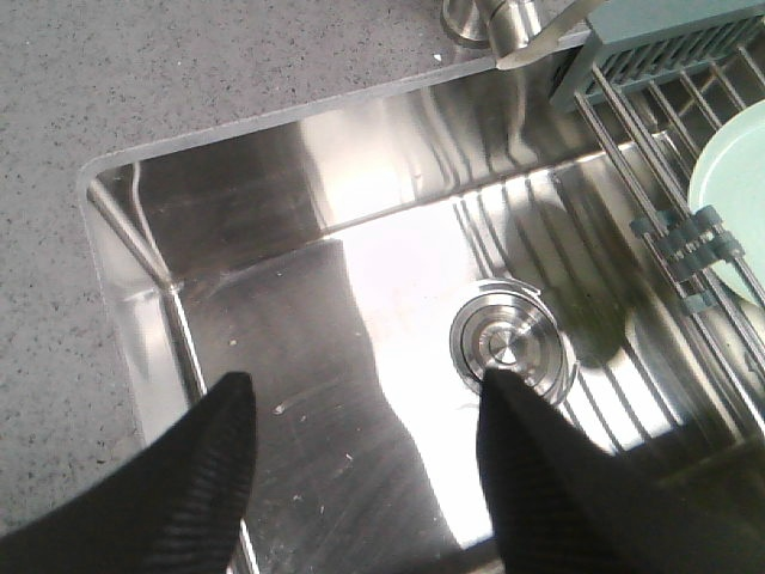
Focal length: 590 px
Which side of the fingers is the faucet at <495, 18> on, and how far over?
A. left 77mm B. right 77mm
B.
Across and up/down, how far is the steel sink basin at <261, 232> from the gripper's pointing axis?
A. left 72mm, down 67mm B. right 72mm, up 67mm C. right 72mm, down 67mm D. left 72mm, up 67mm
A.
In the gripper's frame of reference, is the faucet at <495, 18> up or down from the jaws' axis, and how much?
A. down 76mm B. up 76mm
B.
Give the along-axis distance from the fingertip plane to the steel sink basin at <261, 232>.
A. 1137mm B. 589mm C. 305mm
C.
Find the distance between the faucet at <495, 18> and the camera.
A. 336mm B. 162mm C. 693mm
A.
